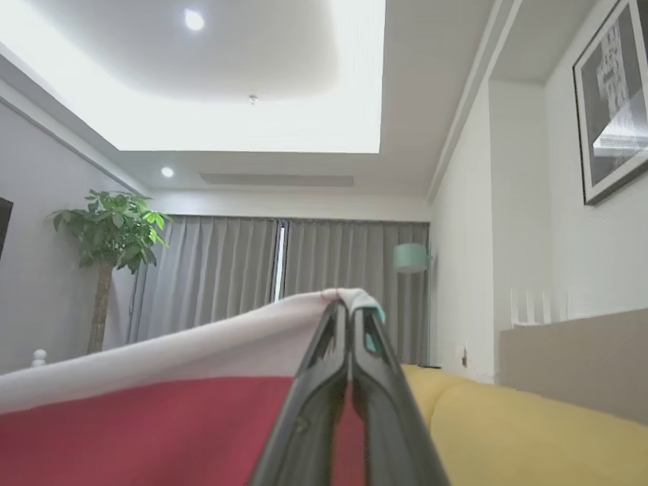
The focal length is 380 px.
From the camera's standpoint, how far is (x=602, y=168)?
1.261 metres

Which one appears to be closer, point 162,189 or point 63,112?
point 63,112

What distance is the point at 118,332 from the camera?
3606 millimetres

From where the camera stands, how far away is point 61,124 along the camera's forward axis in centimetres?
299.0

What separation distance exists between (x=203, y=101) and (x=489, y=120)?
1.911 metres

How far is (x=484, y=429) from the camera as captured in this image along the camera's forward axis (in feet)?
2.493

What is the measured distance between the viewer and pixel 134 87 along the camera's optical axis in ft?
8.862

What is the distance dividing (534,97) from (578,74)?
404 mm

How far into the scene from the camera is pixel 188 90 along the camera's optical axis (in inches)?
104.98

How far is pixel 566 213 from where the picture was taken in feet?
5.124

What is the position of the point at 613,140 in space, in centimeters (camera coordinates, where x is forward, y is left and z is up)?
(120.7, -96.0, 34.2)

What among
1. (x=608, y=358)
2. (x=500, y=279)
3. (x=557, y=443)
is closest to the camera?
(x=557, y=443)

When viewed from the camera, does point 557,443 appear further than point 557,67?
No

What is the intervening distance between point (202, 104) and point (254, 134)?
0.434 meters

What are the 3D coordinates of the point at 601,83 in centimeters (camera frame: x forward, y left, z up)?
(130.2, -97.9, 56.5)

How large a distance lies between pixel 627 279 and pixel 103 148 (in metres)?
3.761

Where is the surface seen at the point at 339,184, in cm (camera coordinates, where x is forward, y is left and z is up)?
(373.9, -15.9, 56.2)

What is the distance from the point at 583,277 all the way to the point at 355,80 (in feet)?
5.612

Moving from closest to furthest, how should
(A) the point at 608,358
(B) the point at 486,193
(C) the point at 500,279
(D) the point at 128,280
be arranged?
(A) the point at 608,358
(C) the point at 500,279
(B) the point at 486,193
(D) the point at 128,280

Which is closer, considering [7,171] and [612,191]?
[612,191]

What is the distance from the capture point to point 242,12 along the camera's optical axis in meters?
2.051

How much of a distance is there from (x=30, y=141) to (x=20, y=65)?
53.4 cm

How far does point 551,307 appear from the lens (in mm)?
1520
